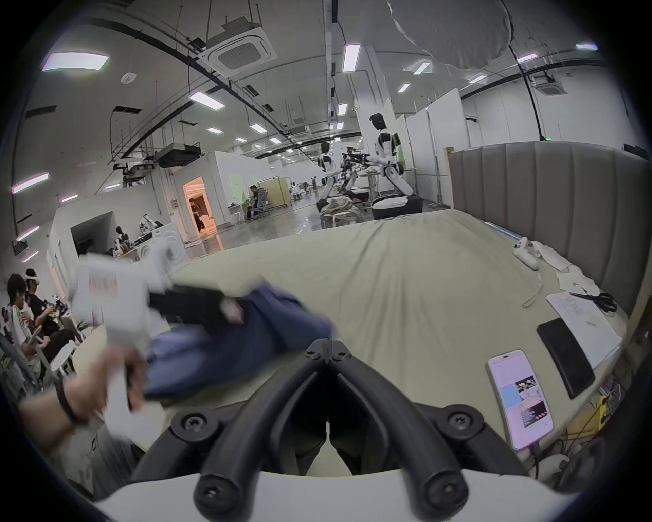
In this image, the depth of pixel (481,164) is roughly 0.61 metres.
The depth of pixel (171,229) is 2.32 metres.
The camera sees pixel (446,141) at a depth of 2.16 metres.
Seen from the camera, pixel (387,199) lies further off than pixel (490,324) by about 2.15 metres.
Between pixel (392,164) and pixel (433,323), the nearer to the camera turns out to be pixel (433,323).
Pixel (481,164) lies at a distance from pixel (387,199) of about 1.83 metres.
